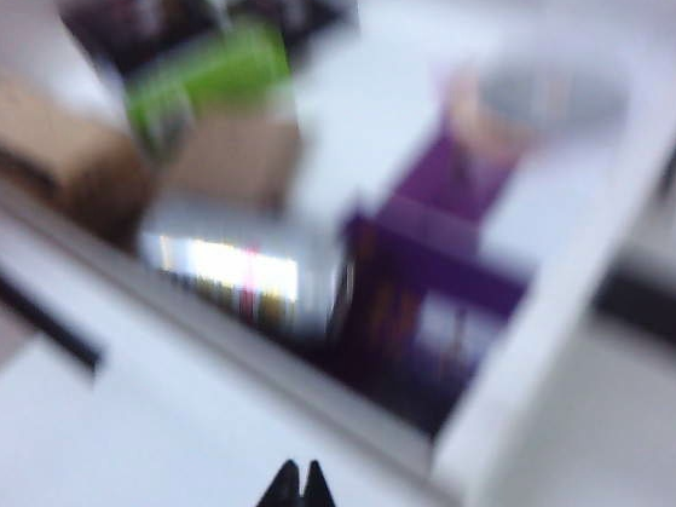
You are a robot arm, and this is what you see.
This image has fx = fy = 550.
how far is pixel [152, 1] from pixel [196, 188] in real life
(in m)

approximately 0.244 m

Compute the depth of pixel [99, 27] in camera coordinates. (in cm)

approximately 52.8 cm

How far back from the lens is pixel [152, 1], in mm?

approximately 551 mm

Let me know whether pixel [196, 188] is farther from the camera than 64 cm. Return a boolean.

false

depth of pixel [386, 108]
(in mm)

approximately 506 mm

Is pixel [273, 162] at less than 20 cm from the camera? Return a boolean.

false

